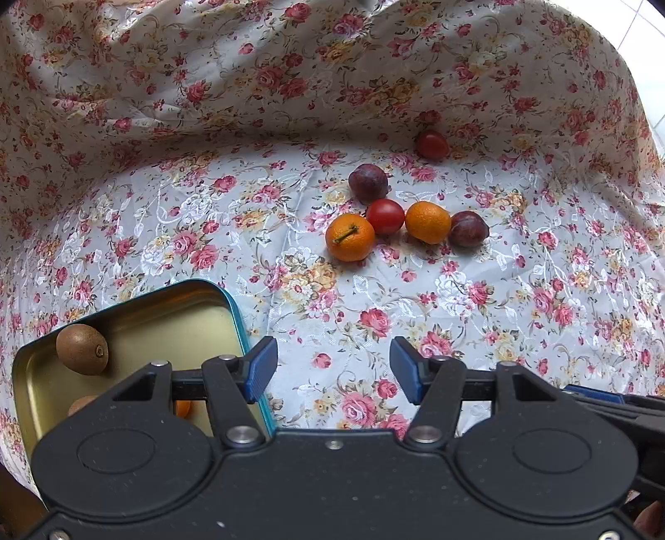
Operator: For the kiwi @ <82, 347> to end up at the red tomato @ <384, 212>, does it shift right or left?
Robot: Right
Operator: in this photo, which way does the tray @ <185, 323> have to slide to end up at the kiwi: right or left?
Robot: Left
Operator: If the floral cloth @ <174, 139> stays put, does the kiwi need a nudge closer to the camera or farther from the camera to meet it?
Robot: Farther
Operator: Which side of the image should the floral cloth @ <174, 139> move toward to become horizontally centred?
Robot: Right
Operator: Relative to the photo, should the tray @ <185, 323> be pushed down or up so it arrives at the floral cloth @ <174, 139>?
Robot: Up
